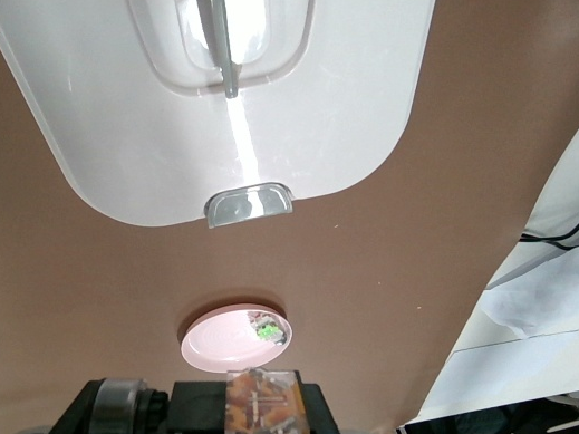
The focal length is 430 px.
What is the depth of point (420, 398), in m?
1.08
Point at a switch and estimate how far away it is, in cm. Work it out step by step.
Location: (250, 205)
Edge pixels: (206, 211), (289, 195)
Apparent span = sqrt((289 - 206)^2 + (211 - 195)^2) = 85 px
True span ≈ 6.2 cm
Distance = focal length * true span / apparent span = 430 * 6.2 / 85 = 31.4 cm
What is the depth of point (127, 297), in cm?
61.6
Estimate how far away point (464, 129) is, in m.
0.49
